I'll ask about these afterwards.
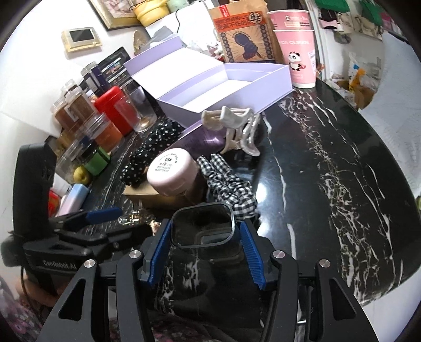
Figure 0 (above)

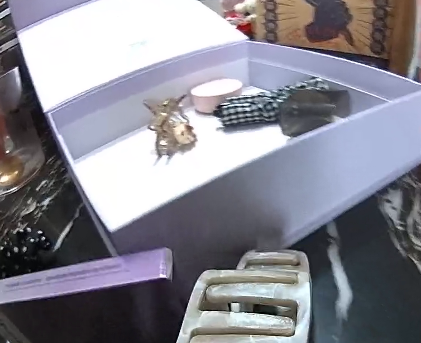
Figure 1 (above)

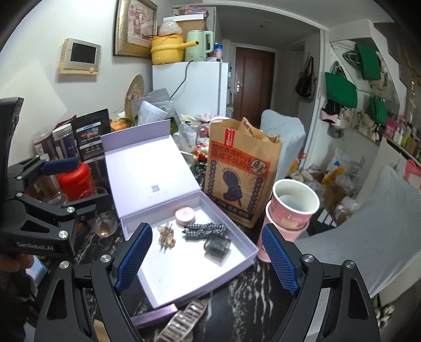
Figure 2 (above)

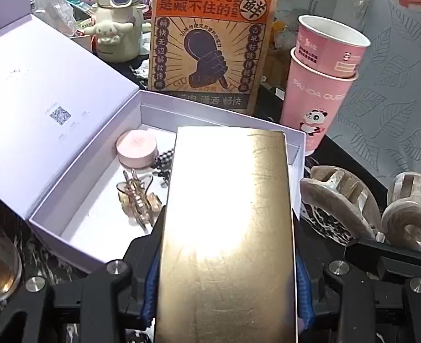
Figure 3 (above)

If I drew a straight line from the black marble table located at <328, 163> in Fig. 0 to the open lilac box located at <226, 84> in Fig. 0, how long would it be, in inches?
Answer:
14.3 inches
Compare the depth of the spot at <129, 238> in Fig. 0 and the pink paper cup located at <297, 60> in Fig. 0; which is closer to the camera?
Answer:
the spot at <129, 238> in Fig. 0
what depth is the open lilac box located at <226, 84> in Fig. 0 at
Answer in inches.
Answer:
15.7 inches
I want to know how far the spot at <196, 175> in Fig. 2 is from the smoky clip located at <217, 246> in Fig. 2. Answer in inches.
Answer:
12.5 inches
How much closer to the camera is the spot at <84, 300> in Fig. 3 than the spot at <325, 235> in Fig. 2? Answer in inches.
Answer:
21.6 inches
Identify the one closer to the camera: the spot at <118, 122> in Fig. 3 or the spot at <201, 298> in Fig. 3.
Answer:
the spot at <201, 298> in Fig. 3
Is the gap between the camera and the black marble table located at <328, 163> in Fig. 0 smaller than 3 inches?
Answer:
nope
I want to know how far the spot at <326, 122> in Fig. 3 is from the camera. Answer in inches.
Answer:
12.9 inches
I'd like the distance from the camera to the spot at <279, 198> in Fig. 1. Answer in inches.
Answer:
6.3 inches
